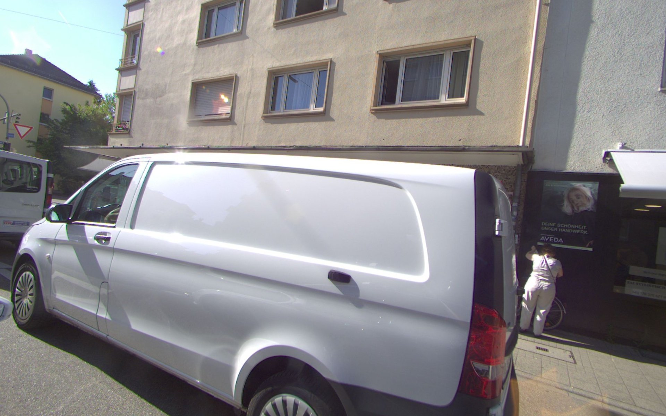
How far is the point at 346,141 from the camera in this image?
29.1ft

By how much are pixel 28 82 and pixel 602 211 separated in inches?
1976

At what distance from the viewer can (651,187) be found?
4322 millimetres

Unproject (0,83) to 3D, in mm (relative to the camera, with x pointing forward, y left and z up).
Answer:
(34705, 33897, 13127)

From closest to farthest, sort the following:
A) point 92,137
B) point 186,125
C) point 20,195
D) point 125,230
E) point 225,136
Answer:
point 125,230, point 20,195, point 225,136, point 186,125, point 92,137

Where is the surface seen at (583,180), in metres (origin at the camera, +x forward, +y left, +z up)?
(6.24, -4.54, 0.65)

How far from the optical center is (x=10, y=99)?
116 ft

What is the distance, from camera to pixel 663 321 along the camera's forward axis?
554cm

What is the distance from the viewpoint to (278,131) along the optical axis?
10.1 m

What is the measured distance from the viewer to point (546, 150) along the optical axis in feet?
21.5

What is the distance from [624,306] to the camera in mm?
5831

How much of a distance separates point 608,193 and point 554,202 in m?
0.81

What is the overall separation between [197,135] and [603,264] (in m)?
11.8

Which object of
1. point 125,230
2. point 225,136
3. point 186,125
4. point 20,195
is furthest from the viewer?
point 186,125

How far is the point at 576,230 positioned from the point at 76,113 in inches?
1978

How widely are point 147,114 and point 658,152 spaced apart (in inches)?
612

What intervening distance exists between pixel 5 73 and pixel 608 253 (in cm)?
5037

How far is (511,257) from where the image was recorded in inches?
58.3

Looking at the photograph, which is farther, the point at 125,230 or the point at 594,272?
the point at 594,272

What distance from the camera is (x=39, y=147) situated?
33268mm

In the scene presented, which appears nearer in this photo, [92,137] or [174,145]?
[174,145]

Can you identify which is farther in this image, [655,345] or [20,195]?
[20,195]

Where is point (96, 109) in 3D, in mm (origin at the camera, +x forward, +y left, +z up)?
(35710, 24856, 10806)
